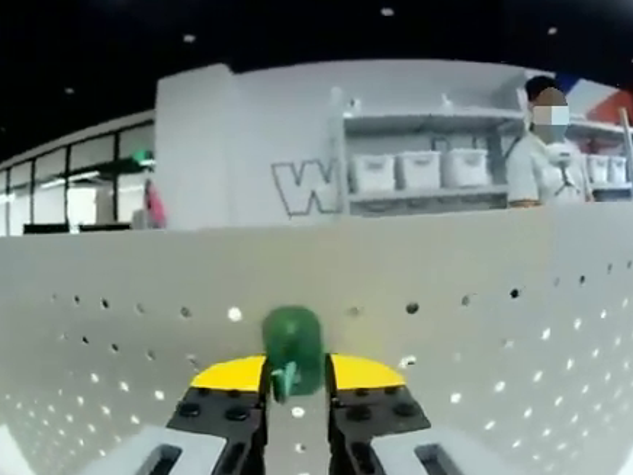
In terms of depth, which comes first from the camera: pixel (350, 192) or pixel (77, 375)?
A: pixel (350, 192) B: pixel (77, 375)
B: pixel (77, 375)
Tell me the distance from the viewpoint to pixel (189, 140).
A: 99.2 in B: 65.8 in C: 149.6 in D: 225.5 in
A: 99.2 in
Tell me how far into the scene the green hook at pixel (292, 340) sits, measured from the camera.
A: 4.9 in B: 9.0 in C: 1.4 in D: 2.6 in
A: 4.9 in
